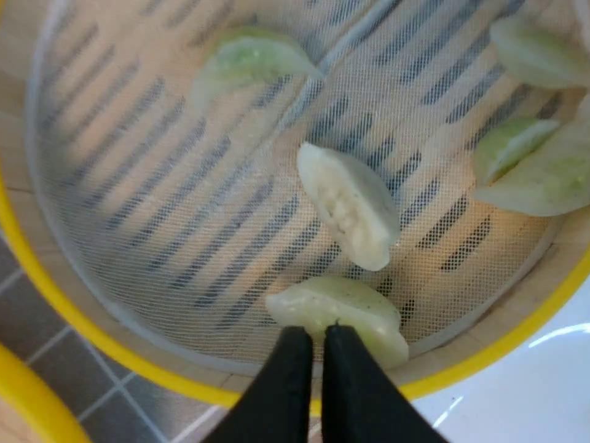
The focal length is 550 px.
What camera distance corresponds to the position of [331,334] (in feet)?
0.356

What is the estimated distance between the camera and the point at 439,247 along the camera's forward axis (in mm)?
238

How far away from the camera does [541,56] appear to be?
0.227 meters

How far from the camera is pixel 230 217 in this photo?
0.247 m

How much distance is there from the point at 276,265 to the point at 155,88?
0.097m

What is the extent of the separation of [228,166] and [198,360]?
0.278 ft

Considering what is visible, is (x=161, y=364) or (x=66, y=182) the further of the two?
(x=66, y=182)

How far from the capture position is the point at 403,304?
239 millimetres

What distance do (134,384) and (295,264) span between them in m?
0.105

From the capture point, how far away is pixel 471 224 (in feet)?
0.772

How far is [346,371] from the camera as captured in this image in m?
0.093

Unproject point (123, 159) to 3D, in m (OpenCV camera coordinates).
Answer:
(-0.077, -0.028, 0.252)

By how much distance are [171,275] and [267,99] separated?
0.293ft

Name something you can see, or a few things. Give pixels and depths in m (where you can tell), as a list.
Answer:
- pale green dumpling [339,307]
- basket [2,203]: 0.213 m

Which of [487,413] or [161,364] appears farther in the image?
[487,413]

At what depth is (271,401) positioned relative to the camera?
84mm

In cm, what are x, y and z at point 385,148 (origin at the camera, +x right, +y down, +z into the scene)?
(4.0, -3.2, 24.2)
